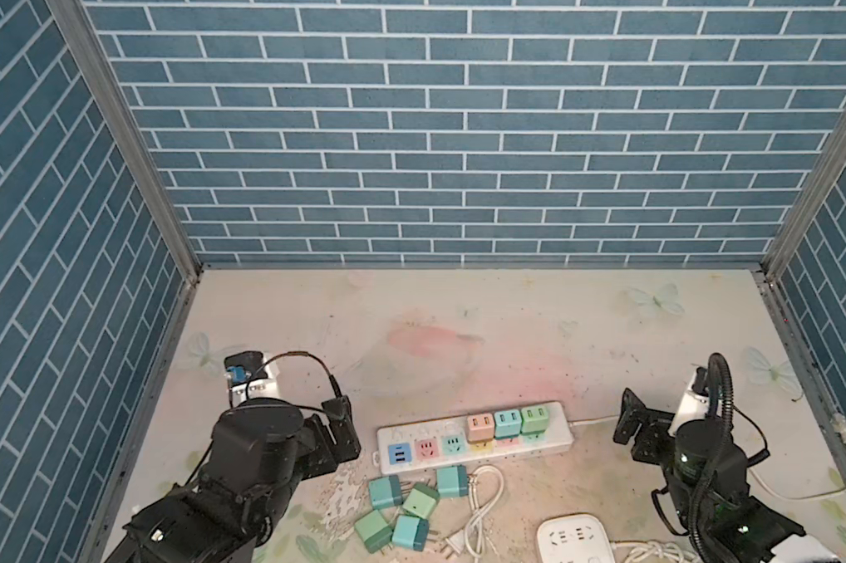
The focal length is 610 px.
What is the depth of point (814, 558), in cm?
56.9
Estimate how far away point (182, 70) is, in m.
0.953
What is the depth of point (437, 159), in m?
1.081
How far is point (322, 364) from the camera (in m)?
0.607
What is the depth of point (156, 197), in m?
1.114
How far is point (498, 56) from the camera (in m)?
0.934
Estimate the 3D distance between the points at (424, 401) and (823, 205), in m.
0.813
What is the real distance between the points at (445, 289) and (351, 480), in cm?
42.9
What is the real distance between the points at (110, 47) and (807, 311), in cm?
128.4
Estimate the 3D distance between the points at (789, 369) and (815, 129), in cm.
41.6
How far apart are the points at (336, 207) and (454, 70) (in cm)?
35.6
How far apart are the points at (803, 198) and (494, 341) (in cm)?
62.7
